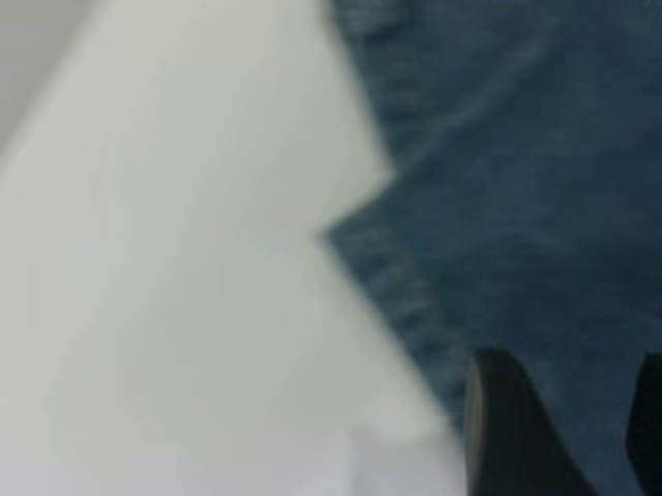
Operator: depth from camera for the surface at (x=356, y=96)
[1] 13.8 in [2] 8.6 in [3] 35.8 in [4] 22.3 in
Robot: [2] 8.6 in
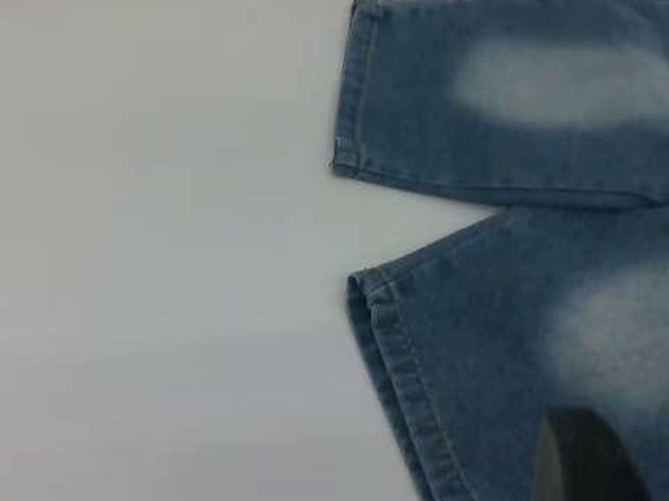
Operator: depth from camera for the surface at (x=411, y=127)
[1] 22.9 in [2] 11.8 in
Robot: [1] 22.9 in
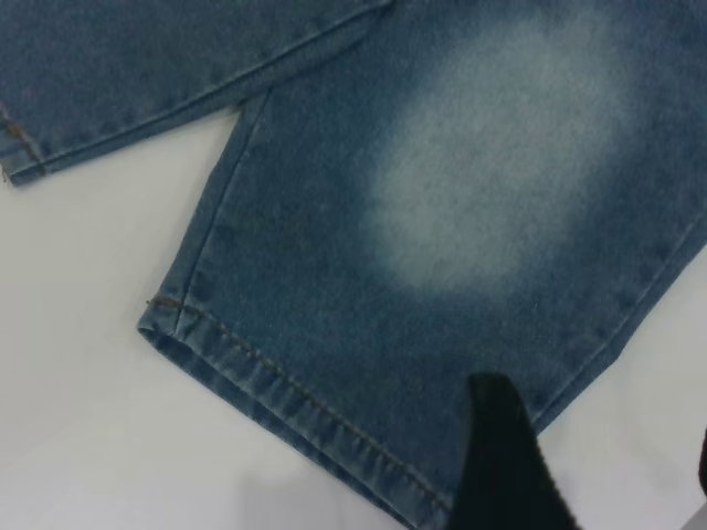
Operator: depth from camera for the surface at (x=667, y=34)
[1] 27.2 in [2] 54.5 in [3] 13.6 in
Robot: [3] 13.6 in
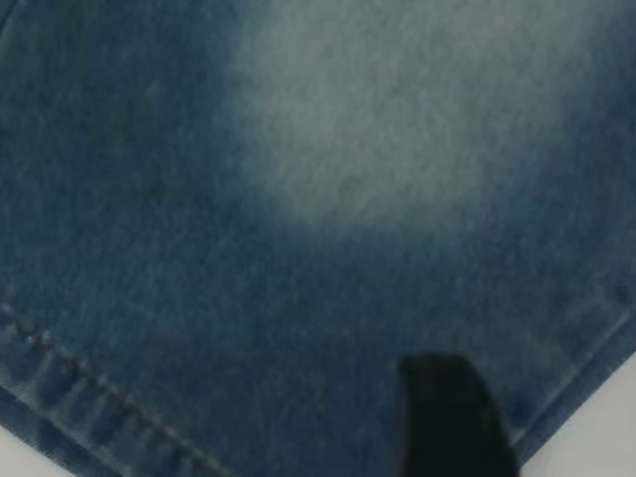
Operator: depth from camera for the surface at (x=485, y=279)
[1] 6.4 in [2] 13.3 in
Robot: [2] 13.3 in
